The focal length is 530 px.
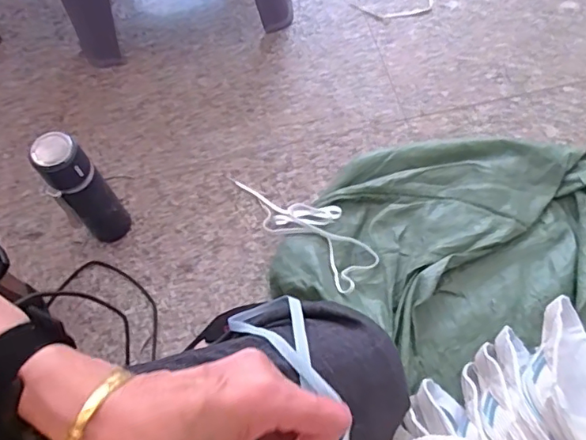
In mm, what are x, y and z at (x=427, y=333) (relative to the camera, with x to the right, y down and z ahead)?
(201, 170, 795)

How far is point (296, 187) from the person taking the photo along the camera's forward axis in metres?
0.911

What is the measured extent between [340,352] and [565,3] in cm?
103.5

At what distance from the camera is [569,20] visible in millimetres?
1064

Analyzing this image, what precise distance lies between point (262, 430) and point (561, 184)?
78.4cm

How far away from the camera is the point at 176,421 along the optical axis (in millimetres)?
259

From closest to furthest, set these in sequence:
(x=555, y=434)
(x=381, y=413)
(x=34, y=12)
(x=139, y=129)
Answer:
(x=381, y=413)
(x=555, y=434)
(x=139, y=129)
(x=34, y=12)

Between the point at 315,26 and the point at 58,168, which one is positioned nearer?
the point at 58,168

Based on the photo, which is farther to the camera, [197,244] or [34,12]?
[34,12]

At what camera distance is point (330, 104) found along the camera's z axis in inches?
38.61

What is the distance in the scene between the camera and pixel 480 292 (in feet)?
2.718

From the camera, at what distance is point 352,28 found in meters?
1.054

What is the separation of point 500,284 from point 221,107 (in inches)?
22.34

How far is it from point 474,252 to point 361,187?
20.4cm

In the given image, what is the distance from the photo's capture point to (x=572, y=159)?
0.874 m

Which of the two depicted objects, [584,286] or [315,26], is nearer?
[584,286]

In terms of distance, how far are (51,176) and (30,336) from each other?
439 millimetres

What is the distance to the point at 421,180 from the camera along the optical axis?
891 millimetres

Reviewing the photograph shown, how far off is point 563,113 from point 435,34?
0.934 feet

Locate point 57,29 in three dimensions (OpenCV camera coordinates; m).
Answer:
(-0.449, -0.362, 1.012)

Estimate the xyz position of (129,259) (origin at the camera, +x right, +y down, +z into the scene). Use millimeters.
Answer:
(-263, 64, 853)

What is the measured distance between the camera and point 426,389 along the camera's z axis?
72.6 centimetres

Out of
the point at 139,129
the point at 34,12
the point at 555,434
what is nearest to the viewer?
the point at 555,434
